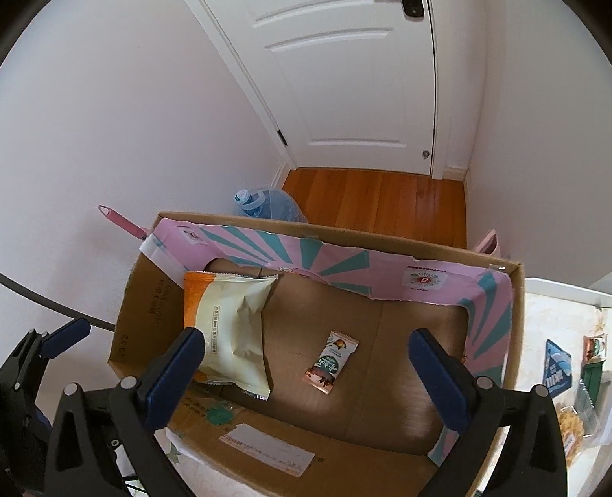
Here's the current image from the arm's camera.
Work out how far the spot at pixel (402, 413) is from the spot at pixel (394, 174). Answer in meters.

That's roughly 1.198 m.

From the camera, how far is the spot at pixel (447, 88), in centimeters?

I'd estimate 62.8 cm.

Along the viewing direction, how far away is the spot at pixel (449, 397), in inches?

Approximately 2.4 in.

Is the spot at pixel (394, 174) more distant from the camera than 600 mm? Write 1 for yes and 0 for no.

1

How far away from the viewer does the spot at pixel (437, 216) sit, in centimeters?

The depth is 99.8 cm.

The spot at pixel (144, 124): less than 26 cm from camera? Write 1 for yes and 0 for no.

0

